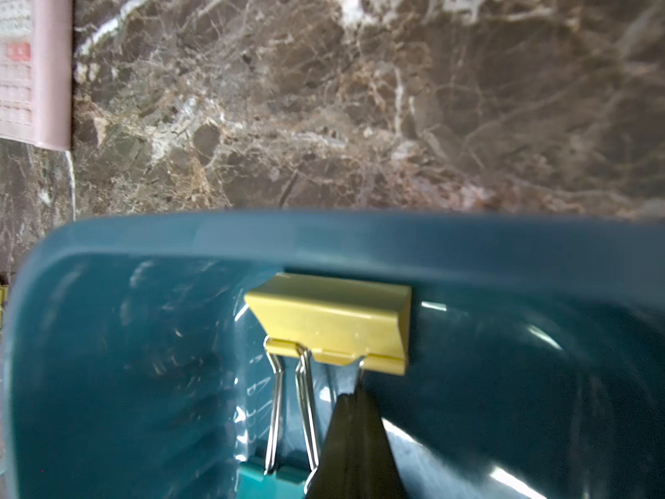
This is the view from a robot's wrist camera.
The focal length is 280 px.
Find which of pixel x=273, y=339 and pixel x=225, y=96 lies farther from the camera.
Checking pixel x=273, y=339 against pixel x=225, y=96, the farther from the camera turns out to be pixel x=225, y=96.
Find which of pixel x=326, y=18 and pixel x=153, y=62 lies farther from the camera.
Checking pixel x=326, y=18 against pixel x=153, y=62, the farther from the camera turns out to be pixel x=153, y=62.
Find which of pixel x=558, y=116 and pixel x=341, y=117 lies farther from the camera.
Checking pixel x=558, y=116 against pixel x=341, y=117, the farther from the camera turns out to be pixel x=341, y=117.
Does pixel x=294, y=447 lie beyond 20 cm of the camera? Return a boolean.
False
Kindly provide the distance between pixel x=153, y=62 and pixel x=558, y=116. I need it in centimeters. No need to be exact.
From pixel x=153, y=62 to pixel x=558, y=116 it is 17 cm.
